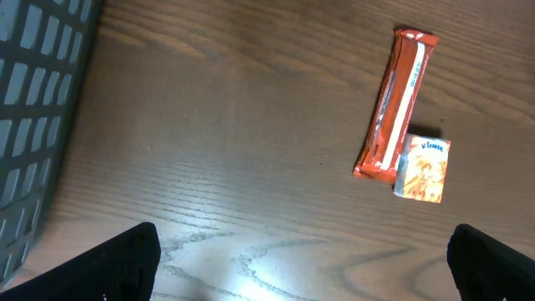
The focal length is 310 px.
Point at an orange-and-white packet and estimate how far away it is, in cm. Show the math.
Location: (415, 43)
Edge pixels: (374, 178), (418, 31)
Apparent span = sqrt((418 - 374)^2 + (178 - 31)^2) = 153 px
Actual span ≈ 17.8 cm
Distance = focal length * actual span / apparent span = 310 * 17.8 / 153 = 36.1 cm
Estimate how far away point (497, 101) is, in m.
0.40
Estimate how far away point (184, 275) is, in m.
0.33
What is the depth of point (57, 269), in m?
0.07
